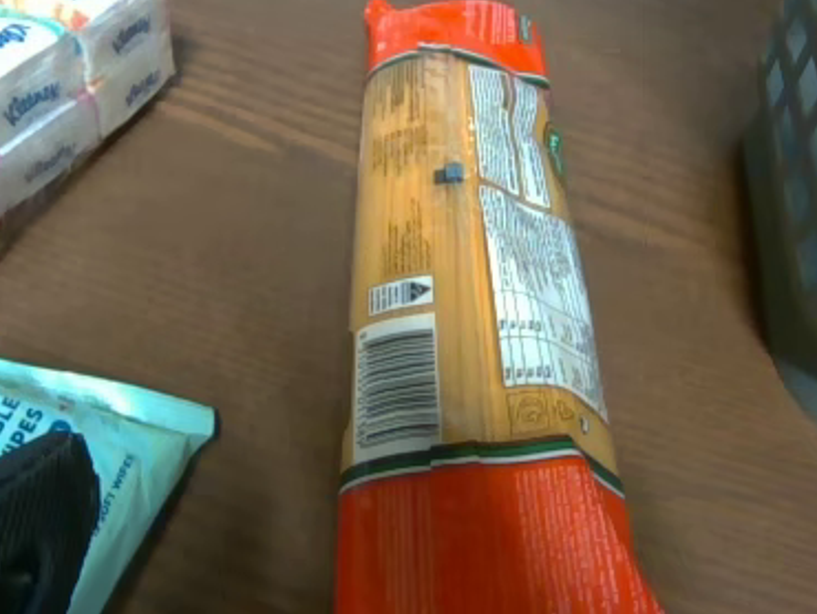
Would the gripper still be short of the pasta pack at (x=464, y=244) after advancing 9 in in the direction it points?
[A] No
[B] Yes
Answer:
[A]
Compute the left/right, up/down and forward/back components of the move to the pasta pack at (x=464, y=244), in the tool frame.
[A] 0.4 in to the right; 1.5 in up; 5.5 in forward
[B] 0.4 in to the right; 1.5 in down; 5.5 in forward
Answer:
[B]
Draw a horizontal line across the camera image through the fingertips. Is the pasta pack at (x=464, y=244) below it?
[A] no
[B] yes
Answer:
[A]
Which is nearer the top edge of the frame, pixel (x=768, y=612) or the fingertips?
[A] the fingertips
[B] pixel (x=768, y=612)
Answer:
[A]
